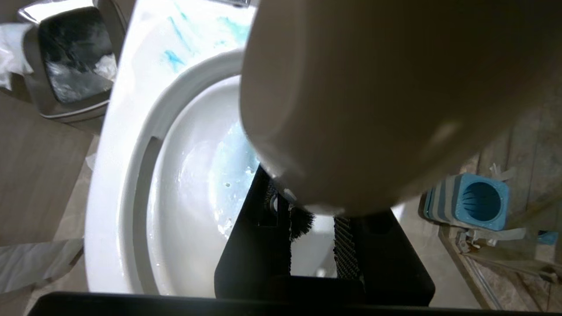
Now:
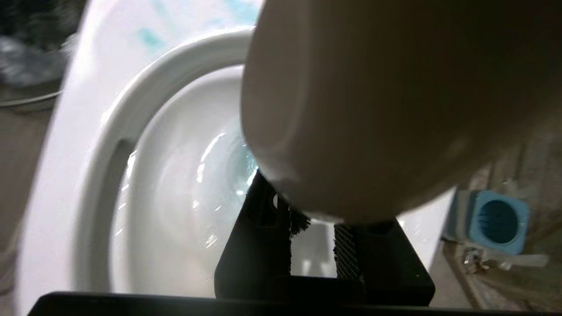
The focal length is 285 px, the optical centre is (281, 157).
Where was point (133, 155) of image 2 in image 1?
[161, 152]
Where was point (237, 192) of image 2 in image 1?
[245, 181]
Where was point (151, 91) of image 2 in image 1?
[173, 98]
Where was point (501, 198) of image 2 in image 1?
[483, 180]
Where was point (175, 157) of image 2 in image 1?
[193, 152]
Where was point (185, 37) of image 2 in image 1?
[198, 56]
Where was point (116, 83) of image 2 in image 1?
[148, 94]
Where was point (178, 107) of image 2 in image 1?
[194, 111]
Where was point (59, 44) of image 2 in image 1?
[93, 65]
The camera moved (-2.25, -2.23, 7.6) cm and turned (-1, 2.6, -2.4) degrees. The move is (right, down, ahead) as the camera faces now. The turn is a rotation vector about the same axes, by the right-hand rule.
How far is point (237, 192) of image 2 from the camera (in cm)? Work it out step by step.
Same point in image 1: (245, 181)
Lens distortion: small
With the camera's turn undone = (245, 181) rotated by (1, -2.6, 2.4) degrees = (231, 174)
Parallax in y = 174 - 192 = -18 px
Pixels from centre = 174 - 157 = 17 px
Depth = (focal length * move down - pixels from centre * move ahead) / parallax = (285 * (-2.23) - 17 * 7.6) / (-18) = (-635.55 - 129.2) / (-18) = -764.75 / (-18) = 42.5 cm
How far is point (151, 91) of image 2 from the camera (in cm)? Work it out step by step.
Same point in image 1: (173, 98)
Lens distortion: small
With the camera's turn undone = (173, 98) rotated by (1, -2.6, 2.4) degrees = (160, 87)
Parallax in x = 160 - 151 = 9 px, too small to triangulate
Depth ~ 28.4 cm
